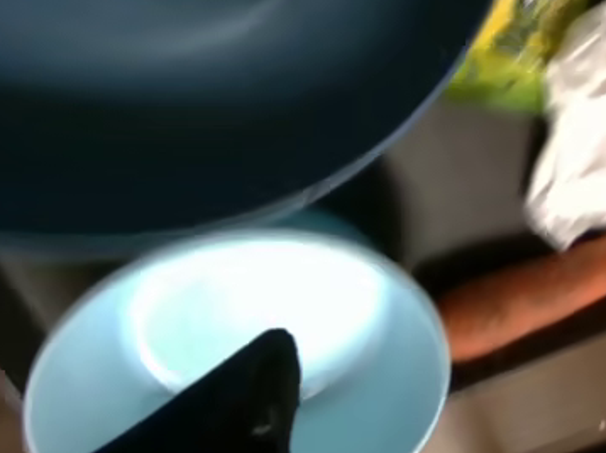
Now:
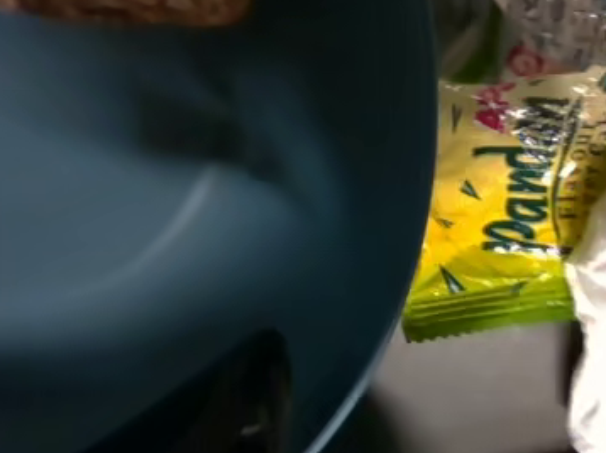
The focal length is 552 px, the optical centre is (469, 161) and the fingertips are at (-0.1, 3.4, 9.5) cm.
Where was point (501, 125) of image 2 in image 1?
out of view
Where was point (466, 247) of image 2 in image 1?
[485, 42]
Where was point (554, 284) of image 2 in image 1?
[532, 87]
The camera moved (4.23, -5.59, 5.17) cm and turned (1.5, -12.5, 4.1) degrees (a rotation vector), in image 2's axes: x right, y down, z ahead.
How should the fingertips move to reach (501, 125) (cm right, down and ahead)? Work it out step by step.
In image 1: out of view, so can't triangulate
Depth ≈ 11.2 cm
Right of the camera = (x - centre x) · depth / focal length = (501 - 469) · 11.2 / 552 = 0.6 cm
Down from the camera = (y - centre y) · depth / focal length = (125 - 161) · 11.2 / 552 = -0.7 cm
Offset = (right, down, depth) - fingertips = (0.6, -0.7, 11.2) - (-0.1, 3.4, 9.5) = (0.7, -4.1, 1.7) cm
Between the fingers? no
